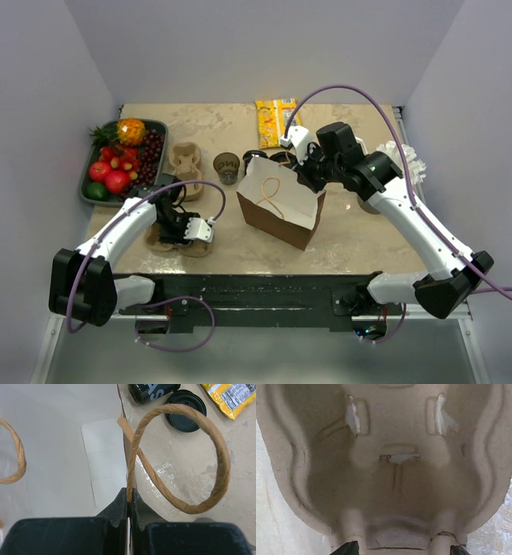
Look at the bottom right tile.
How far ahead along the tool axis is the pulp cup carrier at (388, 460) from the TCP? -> approx. 54 mm
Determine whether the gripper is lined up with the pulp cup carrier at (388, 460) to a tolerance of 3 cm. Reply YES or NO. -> YES
